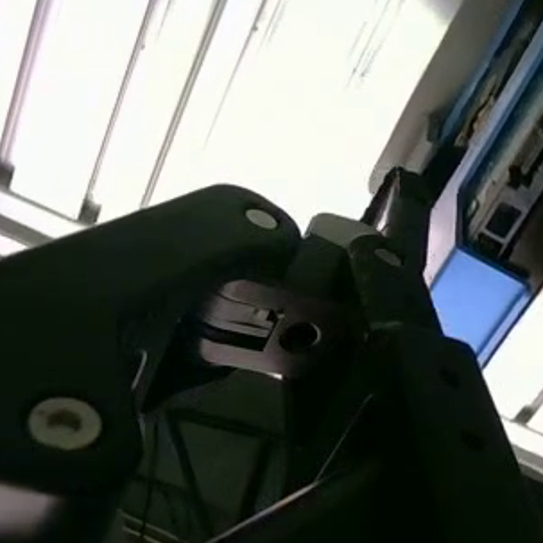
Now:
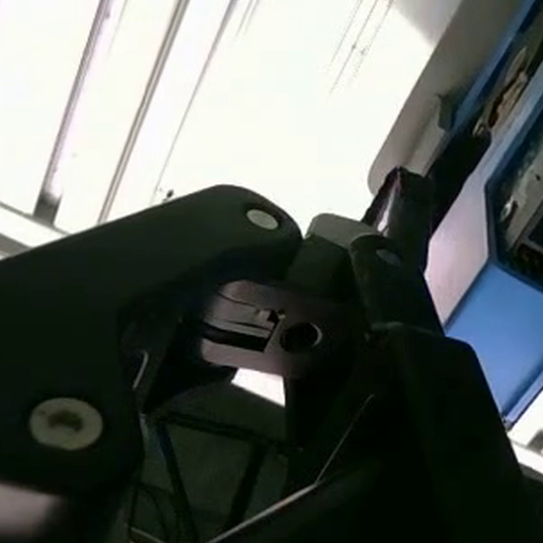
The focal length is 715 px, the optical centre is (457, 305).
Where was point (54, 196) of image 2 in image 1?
[95, 203]
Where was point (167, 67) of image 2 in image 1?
[194, 90]
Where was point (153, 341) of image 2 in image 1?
on the gripper
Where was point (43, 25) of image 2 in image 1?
[88, 57]
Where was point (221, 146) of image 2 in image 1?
[240, 157]
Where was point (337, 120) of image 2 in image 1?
[341, 134]
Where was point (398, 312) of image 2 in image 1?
on the gripper
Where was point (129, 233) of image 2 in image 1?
on the gripper
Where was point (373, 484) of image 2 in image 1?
on the gripper
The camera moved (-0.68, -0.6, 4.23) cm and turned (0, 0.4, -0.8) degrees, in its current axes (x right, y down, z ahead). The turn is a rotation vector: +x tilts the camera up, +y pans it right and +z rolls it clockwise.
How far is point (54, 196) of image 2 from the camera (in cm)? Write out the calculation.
In image 1: (95, 203)
Lens distortion: small
Corrected for the turn = (95, 203) rotated by (0, -0.4, 0.8) degrees = (90, 198)
Parallax in x = 90 - 54 = 36 px
Pixels from centre = 90 - 457 = -367 px
Depth = (focal length * move right - pixels from centre * move ahead) / parallax = (715 * (-0.68) - (-367) * 4.23) / 36 = (-486.2 - (-1552.41)) / 36 = 1066.21 / 36 = 29.6 cm
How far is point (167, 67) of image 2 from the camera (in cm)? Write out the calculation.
In image 1: (194, 90)
Lens distortion: small
Corrected for the turn = (194, 90) rotated by (0, -0.4, 0.8) degrees = (191, 86)
Parallax in x = 191 - 167 = 24 px
Pixels from centre = 191 - 457 = -266 px
Depth = (focal length * move right - pixels from centre * move ahead) / parallax = (715 * (-0.68) - (-266) * 4.23) / 24 = (-486.2 - (-1125.18)) / 24 = 638.98 / 24 = 26.6 cm
